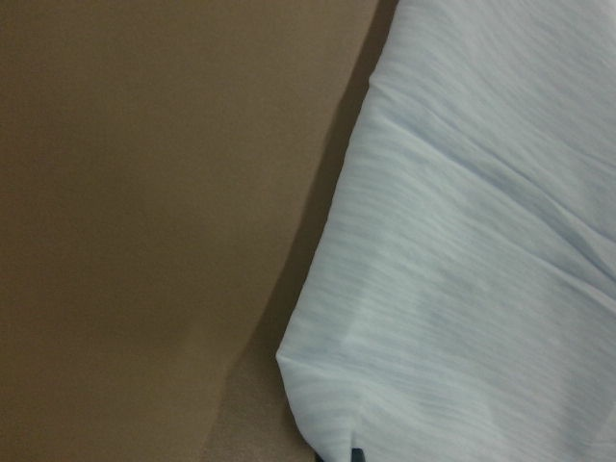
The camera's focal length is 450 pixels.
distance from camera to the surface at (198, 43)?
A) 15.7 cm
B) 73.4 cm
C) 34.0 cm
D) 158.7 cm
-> A
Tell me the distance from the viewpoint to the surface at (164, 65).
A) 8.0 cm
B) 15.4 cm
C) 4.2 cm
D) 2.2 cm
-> B
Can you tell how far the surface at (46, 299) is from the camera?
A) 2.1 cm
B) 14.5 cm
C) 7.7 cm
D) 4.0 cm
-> B
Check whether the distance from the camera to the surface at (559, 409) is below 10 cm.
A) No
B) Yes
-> A
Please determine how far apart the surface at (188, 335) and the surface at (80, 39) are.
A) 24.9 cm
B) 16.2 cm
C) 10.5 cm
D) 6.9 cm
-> C
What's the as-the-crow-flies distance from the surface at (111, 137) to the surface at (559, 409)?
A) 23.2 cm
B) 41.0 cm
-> A
